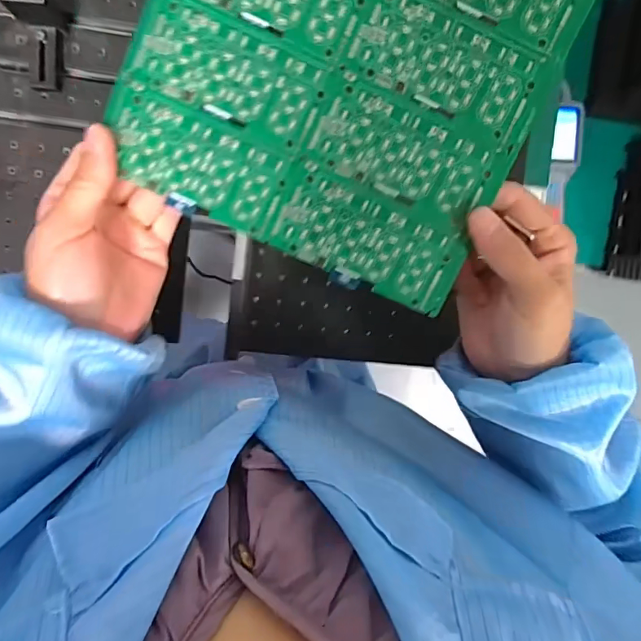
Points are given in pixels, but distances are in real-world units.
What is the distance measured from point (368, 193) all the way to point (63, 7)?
300 millimetres

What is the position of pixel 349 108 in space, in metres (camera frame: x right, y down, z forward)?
(0.014, -0.110, 0.238)

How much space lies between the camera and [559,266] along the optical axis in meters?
0.260

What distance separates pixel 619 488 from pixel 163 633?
25.9 centimetres

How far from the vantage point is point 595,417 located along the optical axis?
0.896ft

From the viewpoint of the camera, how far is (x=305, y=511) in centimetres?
22.5

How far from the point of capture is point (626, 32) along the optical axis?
618 millimetres

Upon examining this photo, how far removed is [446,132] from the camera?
0.243 metres

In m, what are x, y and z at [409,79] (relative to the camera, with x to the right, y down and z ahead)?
(0.045, -0.124, 0.237)

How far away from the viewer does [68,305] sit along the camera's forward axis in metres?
0.220

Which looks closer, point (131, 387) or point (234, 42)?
point (234, 42)

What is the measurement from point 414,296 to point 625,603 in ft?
0.616

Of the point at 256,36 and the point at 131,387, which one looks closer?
the point at 256,36

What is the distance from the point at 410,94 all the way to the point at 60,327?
8.11 inches

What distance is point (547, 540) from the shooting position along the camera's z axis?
0.896ft

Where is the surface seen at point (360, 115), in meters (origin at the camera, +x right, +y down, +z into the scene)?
(0.020, -0.107, 0.239)

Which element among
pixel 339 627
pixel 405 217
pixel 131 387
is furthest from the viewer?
pixel 131 387

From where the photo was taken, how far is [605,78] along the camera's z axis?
24.93 inches

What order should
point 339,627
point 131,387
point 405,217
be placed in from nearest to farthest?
point 339,627 → point 405,217 → point 131,387

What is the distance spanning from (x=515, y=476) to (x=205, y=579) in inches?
8.57

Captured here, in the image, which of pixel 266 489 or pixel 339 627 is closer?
pixel 339 627

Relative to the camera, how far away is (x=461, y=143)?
0.801 feet

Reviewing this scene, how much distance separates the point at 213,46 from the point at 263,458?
20.9 cm
